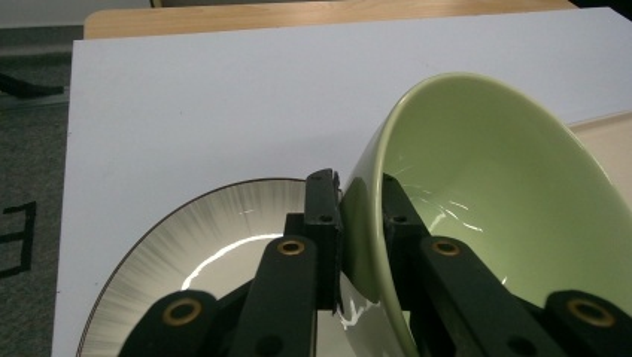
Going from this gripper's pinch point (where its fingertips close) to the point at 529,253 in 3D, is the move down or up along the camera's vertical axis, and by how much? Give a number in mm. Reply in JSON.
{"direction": "down", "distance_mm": 22}

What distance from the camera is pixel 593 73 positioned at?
0.413 metres

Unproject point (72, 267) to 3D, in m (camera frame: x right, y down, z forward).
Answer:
(-0.144, 0.052, 0.189)

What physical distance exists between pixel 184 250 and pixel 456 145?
15.7 centimetres

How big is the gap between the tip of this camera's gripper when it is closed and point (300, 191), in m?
0.099

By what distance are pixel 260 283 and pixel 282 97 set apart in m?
0.261

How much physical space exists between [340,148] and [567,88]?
1.020ft

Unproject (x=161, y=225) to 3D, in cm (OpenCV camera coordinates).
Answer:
(-8.6, 2.6, 18.0)

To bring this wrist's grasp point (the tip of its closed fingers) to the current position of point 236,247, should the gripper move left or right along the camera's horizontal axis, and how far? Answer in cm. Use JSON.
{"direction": "left", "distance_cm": 6.0}

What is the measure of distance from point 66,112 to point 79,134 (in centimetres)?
102.7

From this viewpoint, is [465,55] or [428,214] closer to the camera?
[428,214]

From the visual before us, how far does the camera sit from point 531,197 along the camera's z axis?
12.4 cm

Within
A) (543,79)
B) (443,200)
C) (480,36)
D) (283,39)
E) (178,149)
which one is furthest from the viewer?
(480,36)

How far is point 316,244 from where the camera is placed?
0.258 ft

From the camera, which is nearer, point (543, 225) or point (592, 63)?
point (543, 225)

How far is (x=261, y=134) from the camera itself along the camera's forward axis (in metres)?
0.272

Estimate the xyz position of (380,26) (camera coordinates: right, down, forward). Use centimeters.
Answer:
(8.1, -19.3, 40.6)

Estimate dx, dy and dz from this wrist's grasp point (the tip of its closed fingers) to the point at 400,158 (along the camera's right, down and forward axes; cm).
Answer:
(2.4, -1.6, 1.7)

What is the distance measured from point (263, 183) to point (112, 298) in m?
0.099

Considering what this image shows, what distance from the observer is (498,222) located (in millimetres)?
138

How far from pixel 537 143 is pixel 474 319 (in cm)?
8.9

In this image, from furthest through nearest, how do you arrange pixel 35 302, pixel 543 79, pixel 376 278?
1. pixel 35 302
2. pixel 543 79
3. pixel 376 278

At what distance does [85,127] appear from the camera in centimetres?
25.0

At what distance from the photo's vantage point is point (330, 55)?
352 millimetres

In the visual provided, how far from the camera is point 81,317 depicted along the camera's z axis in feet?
0.574

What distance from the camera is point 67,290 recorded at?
181 mm

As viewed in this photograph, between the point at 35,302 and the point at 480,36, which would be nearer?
the point at 480,36
